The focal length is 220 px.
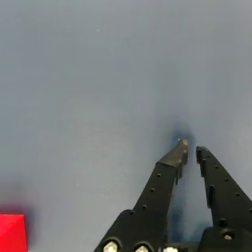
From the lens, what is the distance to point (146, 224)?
0.299 feet

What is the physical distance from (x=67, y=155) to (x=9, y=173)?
0.044 m

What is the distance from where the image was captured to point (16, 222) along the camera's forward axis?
7.25 inches

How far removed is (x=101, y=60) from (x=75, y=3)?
0.043 meters

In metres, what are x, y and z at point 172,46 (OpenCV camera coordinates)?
(0.033, -0.058, 0.151)

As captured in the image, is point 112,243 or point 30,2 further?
point 30,2

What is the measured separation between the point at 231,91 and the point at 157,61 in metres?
0.059

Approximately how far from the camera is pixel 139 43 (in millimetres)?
156

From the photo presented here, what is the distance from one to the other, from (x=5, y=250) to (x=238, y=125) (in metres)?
0.173

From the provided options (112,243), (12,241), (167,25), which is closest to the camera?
(112,243)

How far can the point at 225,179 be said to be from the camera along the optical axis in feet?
0.349

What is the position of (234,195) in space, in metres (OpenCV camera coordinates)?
(0.050, 0.032, 0.097)

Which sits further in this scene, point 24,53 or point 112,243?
point 24,53

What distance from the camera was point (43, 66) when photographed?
0.173 meters

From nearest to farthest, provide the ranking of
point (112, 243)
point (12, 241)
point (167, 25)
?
point (112, 243), point (167, 25), point (12, 241)

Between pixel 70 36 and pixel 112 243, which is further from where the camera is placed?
pixel 70 36

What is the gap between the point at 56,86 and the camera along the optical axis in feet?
0.569

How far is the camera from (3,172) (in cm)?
19.2

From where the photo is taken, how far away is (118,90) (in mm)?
165

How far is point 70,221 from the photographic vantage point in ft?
0.617

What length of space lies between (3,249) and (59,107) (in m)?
0.093

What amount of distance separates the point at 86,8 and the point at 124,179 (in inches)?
4.99

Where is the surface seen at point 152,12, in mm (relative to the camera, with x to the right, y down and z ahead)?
(18, -81, 150)
